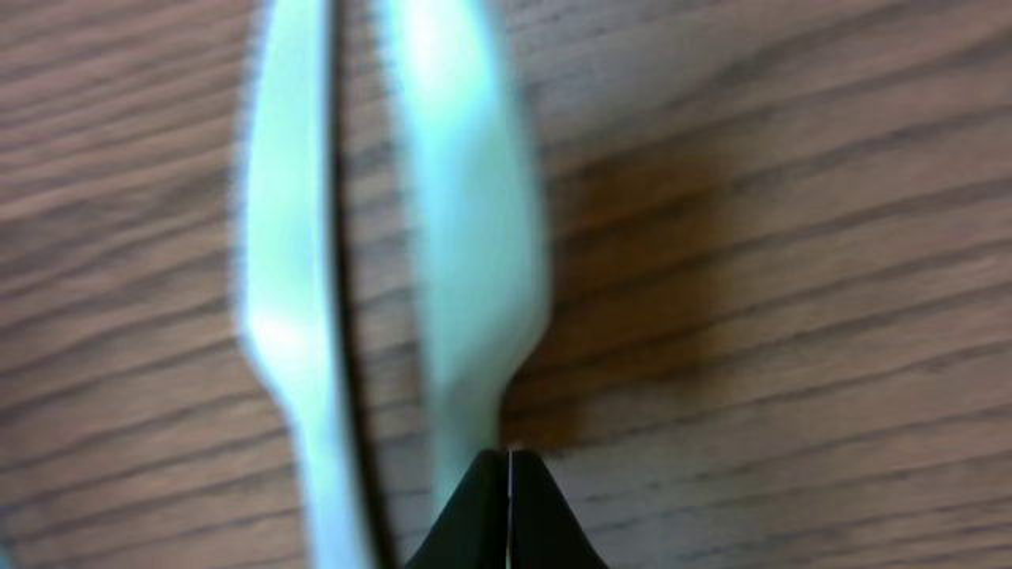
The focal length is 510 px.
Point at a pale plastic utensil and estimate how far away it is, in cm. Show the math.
Location: (465, 155)
Opposite edges: (415, 257), (545, 243)
Span in the image = sqrt((545 - 415)^2 + (257 - 243)^2) = 131 px
Physical span ≈ 2.5 cm
Distance = focal length * physical span / span in the image = 510 * 2.5 / 131 = 9.7 cm
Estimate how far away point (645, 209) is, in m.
0.091
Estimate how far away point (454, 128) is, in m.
0.091
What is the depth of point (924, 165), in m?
0.086
